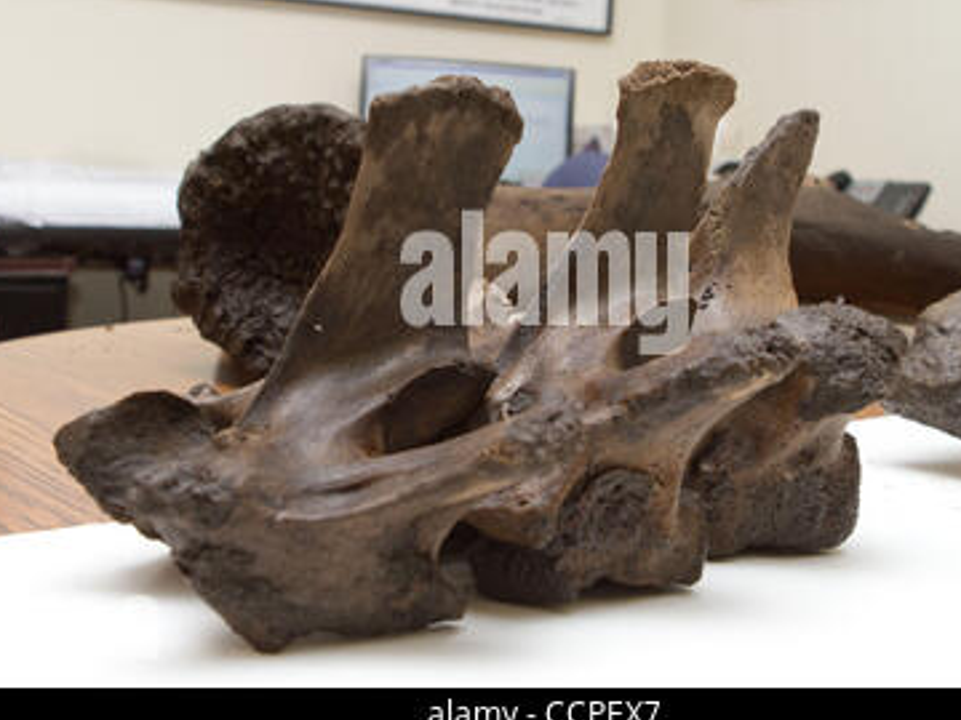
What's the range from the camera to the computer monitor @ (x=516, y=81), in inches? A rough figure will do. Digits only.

164

